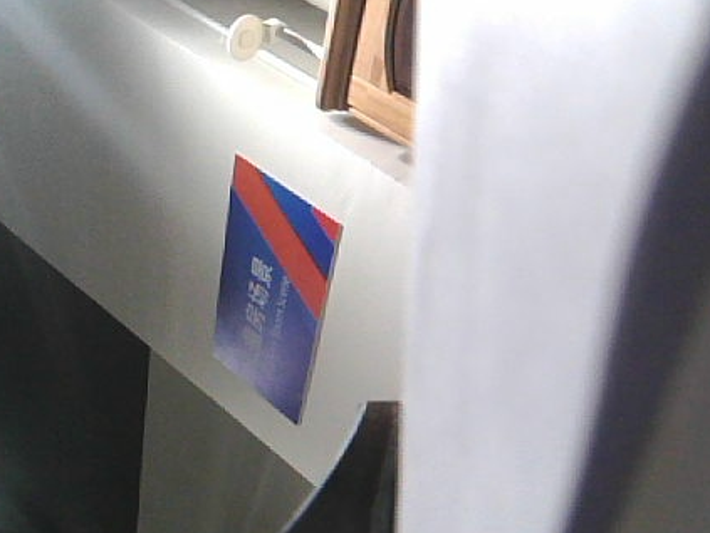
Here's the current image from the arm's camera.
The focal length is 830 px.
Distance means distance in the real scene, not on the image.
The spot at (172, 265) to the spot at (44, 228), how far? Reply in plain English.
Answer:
approx 0.57 m
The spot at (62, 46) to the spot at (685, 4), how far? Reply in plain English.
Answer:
approx 2.17 m
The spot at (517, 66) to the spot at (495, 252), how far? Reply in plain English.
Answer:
approx 0.02 m
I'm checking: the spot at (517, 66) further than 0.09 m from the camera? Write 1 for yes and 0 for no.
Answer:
0
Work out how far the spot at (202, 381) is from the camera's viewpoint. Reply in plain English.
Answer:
Maybe 2.23 m.
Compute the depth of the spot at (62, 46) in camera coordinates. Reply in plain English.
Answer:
It's roughly 2.04 m from the lens.
